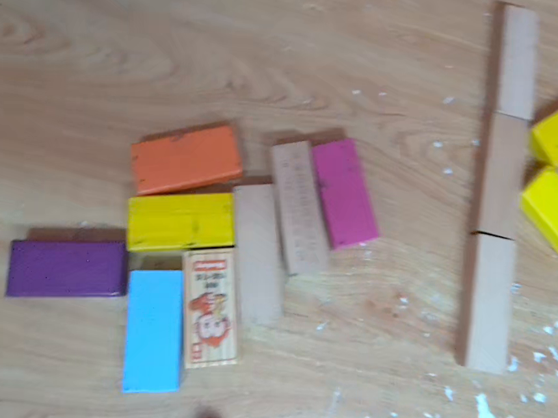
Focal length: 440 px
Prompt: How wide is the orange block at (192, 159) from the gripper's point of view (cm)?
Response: Best guess: 3.2 cm.

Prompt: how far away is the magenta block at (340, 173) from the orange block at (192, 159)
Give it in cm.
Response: Approximately 8.9 cm.

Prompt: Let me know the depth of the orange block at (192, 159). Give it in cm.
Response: Roughly 25.9 cm from the viewpoint.

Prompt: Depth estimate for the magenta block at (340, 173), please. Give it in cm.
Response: The depth is 26.7 cm.

